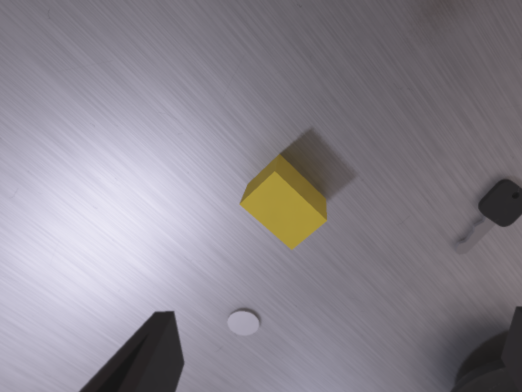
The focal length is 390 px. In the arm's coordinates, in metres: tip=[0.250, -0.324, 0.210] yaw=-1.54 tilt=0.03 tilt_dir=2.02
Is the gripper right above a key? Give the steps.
Key: at (496, 212)
Where the gripper would land: (330, 168)
Error right in the image ≈ 0.091 m
Error up in the image ≈ -0.023 m
Image right, in the arm's axes = (cos(yaw), sin(yaw)) = (cos(-1.54), sin(-1.54)) = (0.031, -1.000)
Image up, in the arm's axes = (-sin(yaw), cos(yaw)) = (1.000, 0.031)
Move = error right × image right + error up × image up = 0.091 × (0.031, -1.000) + (-0.023) × (1.000, 0.031) = (-0.020, -0.092) m
Goal = tip + move = (0.250, -0.324) + (-0.020, -0.092) = (0.230, -0.416) m
Distance to move = √((-0.020)² + (-0.092)²) = 0.094 m
Lined up (within 0.02 m)? 0.094 ≥ 0.02, so no
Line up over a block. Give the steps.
Block: at (284, 202)
Where the gripper would land: (330, 168)
Error right in the image ≈ -0.023 m
Error up in the image ≈ -0.008 m
Image right, in the arm's axes = (cos(yaw), sin(yaw)) = (cos(-1.54), sin(-1.54)) = (0.031, -1.000)
Image up, in the arm's axes = (-sin(yaw), cos(yaw)) = (1.000, 0.031)
Move = error right × image right + error up × image up = -0.023 × (0.031, -1.000) + (-0.008) × (1.000, 0.031) = (-0.009, 0.023) m
Goal = tip + move = (0.250, -0.324) + (-0.009, 0.023) = (0.241, -0.301) m
Distance to move = √((-0.009)² + 0.023²) = 0.025 m
Lined up already (within 0.02 m)? 0.025 ≥ 0.02, so no
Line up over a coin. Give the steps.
Coin: at (243, 322)
Where the gripper would land: (330, 168)
Error right in the image ≈ -0.053 m
Error up in the image ≈ -0.105 m
Image right, in the arm's axes = (cos(yaw), sin(yaw)) = (cos(-1.54), sin(-1.54)) = (0.031, -1.000)
Image up, in the arm's axes = (-sin(yaw), cos(yaw)) = (1.000, 0.031)
Move = error right × image right + error up × image up = -0.053 × (0.031, -1.000) + (-0.105) × (1.000, 0.031) = (-0.107, 0.050) m
Goal = tip + move = (0.250, -0.324) + (-0.107, 0.050) = (0.143, -0.274) m
Distance to move = √((-0.107)² + 0.050²) = 0.118 m
Lined up already (within 0.02 m)? 0.118 ≥ 0.02, so no
